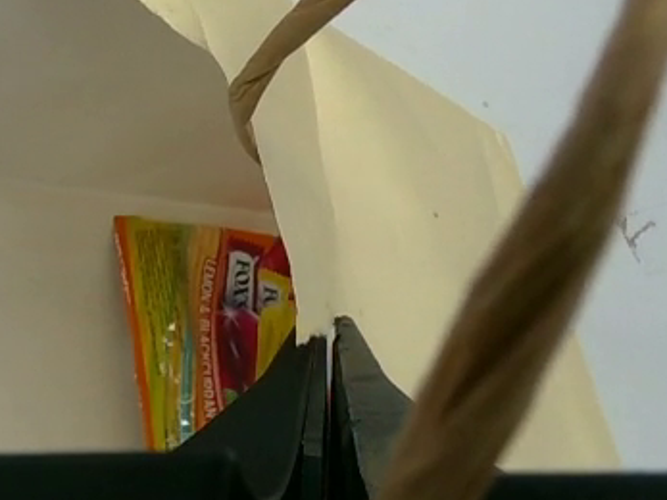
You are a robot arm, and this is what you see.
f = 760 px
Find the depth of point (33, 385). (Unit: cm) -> 26.3 cm
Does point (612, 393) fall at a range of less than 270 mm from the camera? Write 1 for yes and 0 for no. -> 0
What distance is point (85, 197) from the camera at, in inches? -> 10.5 in
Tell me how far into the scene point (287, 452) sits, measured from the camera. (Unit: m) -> 0.082 m
